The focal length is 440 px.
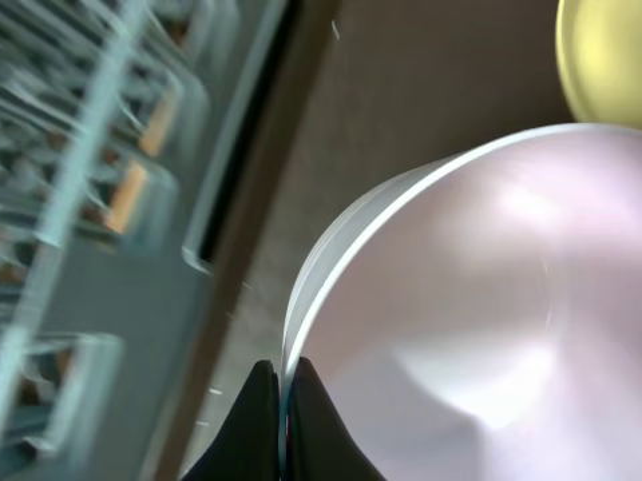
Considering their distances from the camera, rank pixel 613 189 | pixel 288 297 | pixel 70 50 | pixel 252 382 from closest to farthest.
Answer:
pixel 252 382 < pixel 613 189 < pixel 288 297 < pixel 70 50

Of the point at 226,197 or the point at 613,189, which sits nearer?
the point at 613,189

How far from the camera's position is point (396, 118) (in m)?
0.198

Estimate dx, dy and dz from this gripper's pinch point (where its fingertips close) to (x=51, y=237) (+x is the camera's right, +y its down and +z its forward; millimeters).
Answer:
(-75, -36, 34)

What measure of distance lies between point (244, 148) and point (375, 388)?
12.7cm

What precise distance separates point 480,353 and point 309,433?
0.310 ft

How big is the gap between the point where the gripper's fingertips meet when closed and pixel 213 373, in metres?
0.121

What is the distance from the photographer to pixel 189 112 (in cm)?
16.9

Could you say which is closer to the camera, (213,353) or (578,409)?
(578,409)

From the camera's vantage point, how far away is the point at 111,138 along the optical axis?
0.140m

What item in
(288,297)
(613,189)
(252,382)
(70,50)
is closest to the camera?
(252,382)

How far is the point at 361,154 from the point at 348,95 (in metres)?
0.030

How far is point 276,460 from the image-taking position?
60 millimetres

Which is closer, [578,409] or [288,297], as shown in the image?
[578,409]

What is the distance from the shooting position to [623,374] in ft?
0.450

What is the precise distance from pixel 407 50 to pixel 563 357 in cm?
14.1

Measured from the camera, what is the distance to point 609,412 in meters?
0.138

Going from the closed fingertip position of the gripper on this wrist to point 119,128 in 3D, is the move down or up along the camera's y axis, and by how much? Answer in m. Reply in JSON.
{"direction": "up", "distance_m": 0.073}

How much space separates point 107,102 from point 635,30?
18.9 centimetres

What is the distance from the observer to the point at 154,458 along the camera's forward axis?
20.1 centimetres

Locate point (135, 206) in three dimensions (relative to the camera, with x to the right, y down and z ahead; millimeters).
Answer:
(-70, -13, 157)

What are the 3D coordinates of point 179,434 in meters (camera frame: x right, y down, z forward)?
(-0.068, 0.094, 0.203)

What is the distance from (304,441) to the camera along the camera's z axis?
6.2 cm

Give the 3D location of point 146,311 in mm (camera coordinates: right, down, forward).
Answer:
(-74, 30, 177)

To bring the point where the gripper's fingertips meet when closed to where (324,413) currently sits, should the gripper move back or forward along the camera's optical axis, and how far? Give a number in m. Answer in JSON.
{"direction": "back", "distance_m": 0.024}

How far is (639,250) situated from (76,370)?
0.606 feet

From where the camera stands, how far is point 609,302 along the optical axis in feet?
0.449
